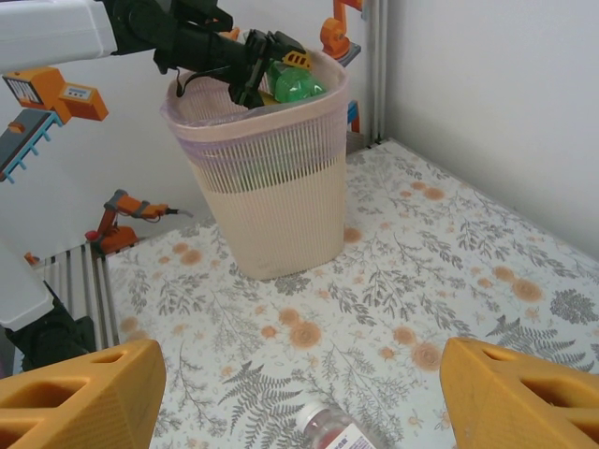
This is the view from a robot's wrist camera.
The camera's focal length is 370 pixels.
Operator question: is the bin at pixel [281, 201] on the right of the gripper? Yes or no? No.
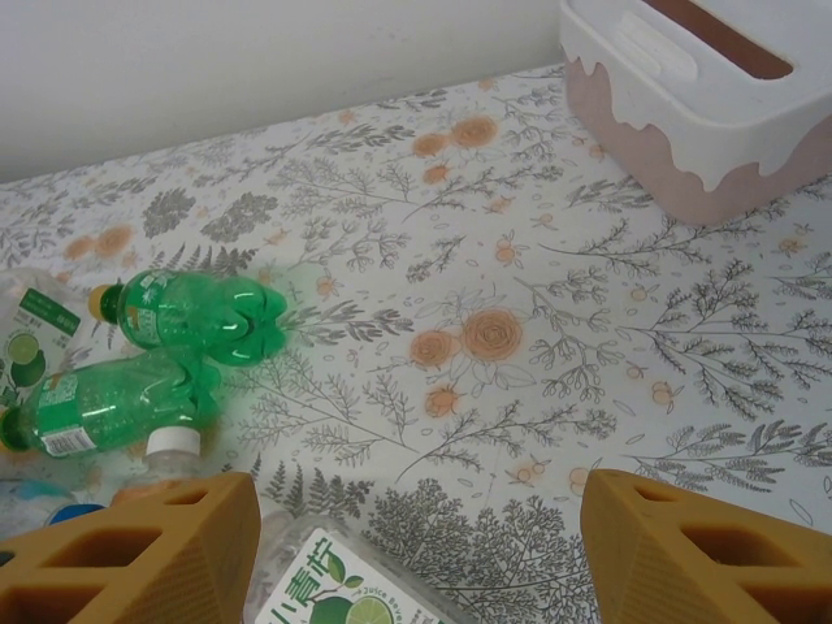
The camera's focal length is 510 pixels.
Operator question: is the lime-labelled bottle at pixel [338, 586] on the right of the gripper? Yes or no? No.
